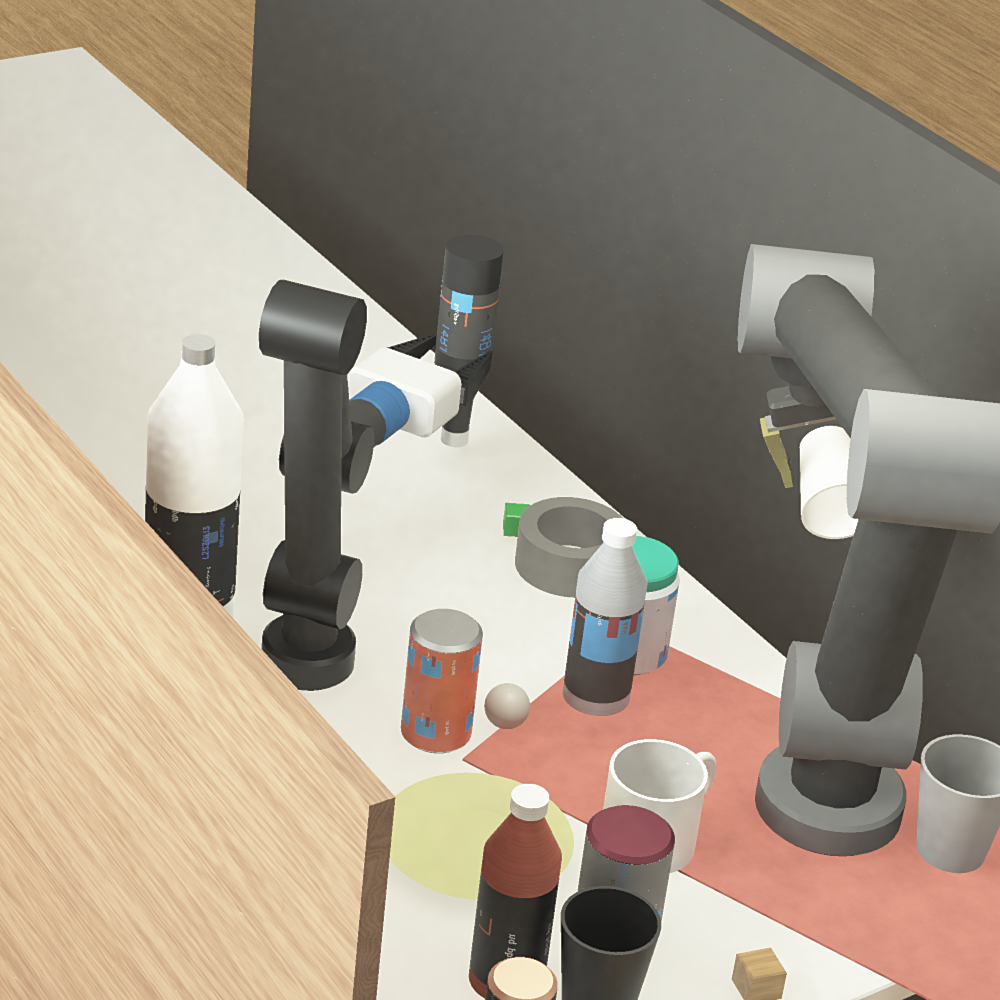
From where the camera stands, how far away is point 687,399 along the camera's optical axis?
313.1 cm

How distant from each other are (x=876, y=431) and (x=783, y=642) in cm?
108.6

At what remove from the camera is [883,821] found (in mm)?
2348

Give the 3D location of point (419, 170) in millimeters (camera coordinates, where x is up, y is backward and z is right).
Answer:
(439, -3527, -107)

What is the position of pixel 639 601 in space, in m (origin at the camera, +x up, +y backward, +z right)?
(-0.093, -2.436, 0.128)

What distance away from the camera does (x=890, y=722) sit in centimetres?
229.1

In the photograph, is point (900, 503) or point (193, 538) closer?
point (900, 503)

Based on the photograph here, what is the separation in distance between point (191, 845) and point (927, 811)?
2.281ft

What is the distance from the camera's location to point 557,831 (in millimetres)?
2330

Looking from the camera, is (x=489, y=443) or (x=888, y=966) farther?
(x=489, y=443)

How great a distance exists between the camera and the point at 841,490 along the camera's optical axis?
2.647 metres

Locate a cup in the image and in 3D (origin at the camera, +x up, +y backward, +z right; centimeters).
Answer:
[958, 802], at (-26.2, -229.5, 39.7)

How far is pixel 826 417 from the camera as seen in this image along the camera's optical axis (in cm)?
253.9

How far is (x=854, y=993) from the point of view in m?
2.211

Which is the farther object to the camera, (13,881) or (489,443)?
(489,443)

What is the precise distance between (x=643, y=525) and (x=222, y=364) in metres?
0.601

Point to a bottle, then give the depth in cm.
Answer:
(467, 316), 273.9 cm

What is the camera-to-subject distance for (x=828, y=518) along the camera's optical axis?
2.629m

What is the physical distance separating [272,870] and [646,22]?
1443 millimetres
